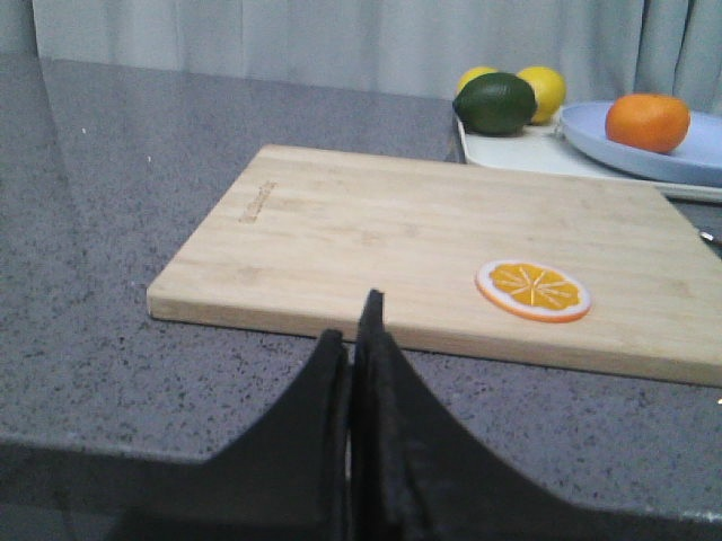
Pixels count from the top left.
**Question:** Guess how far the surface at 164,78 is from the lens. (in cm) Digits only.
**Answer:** 73.3

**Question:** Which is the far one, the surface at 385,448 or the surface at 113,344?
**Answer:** surface at 113,344

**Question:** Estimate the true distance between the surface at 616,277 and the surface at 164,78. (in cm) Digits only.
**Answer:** 62.7

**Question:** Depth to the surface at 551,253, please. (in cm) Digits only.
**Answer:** 34.0

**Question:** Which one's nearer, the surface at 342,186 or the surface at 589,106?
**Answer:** surface at 342,186

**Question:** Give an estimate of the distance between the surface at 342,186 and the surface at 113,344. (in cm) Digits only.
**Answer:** 20.0

